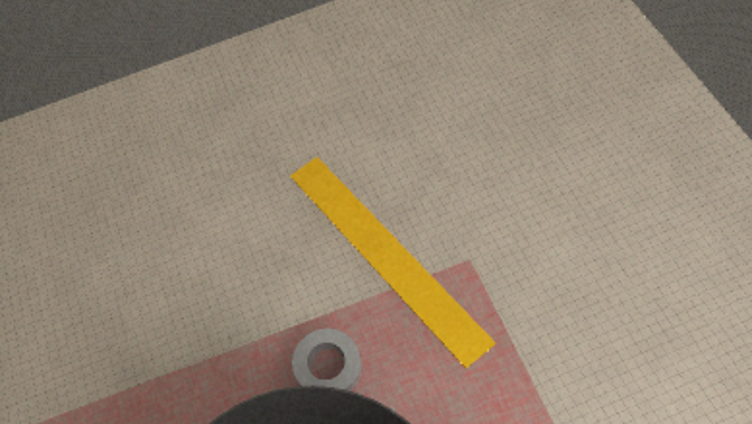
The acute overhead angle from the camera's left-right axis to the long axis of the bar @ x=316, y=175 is 50°.
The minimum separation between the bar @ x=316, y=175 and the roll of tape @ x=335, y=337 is 6 cm.
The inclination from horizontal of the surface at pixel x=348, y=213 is 0°.
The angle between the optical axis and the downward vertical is 29°.
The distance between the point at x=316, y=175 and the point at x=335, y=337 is 18 cm.
